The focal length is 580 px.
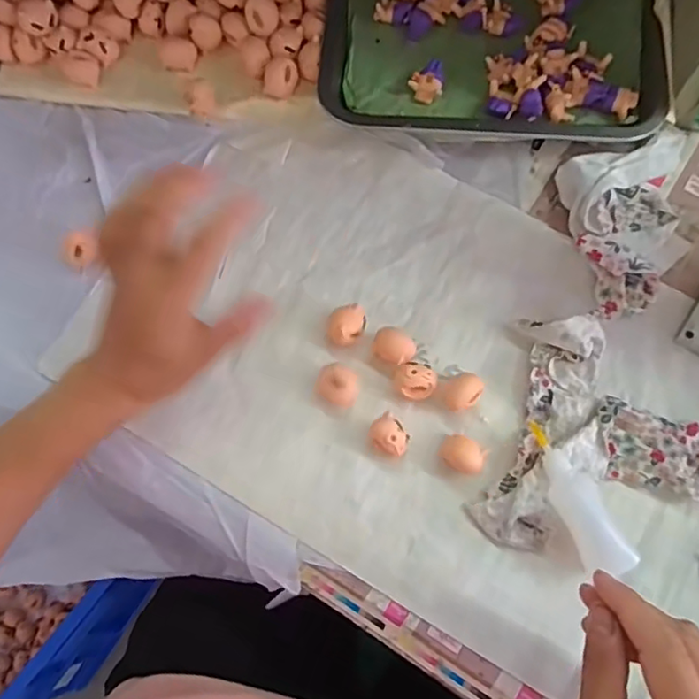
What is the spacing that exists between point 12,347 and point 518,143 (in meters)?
0.420

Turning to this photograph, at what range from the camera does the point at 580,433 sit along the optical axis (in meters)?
0.392

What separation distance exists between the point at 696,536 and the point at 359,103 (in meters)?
0.398

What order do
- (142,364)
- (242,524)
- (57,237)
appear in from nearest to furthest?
(142,364) < (242,524) < (57,237)

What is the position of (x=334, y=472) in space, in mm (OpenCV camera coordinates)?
(-10, 87, 403)

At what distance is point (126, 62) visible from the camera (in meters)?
0.494

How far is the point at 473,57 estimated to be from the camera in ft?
1.593

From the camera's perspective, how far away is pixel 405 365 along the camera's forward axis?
40.2cm

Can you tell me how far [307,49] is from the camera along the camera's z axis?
1.564ft

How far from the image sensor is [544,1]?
1.608 ft

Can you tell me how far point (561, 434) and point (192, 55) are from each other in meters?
0.416

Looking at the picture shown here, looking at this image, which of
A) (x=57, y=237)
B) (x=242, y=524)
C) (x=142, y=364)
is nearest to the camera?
(x=142, y=364)

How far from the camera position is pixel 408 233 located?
457mm

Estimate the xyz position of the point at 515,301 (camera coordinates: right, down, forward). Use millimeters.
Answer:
(123, -35, 436)

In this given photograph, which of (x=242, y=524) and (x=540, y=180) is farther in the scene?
(x=540, y=180)

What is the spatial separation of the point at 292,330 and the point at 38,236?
0.213 meters

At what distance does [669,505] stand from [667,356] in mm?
107

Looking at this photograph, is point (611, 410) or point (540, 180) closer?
point (611, 410)

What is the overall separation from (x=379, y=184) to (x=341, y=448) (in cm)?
21.1

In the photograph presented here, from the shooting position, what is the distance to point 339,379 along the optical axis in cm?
40.1

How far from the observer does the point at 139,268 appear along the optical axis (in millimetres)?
347

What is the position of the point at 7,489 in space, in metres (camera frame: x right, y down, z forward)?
(-0.215, 0.088, 0.355)

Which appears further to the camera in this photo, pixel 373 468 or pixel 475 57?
pixel 475 57
